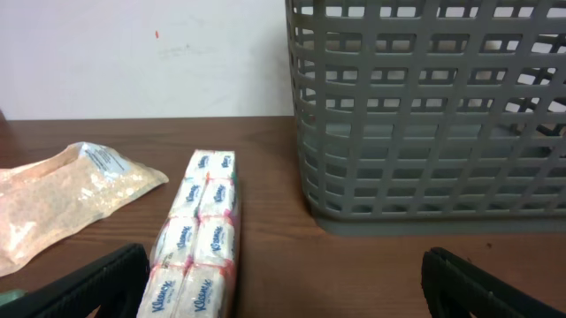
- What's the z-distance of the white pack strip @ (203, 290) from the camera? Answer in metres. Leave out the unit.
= 0.197
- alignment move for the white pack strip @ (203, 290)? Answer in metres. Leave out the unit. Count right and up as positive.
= (-0.055, -0.095)
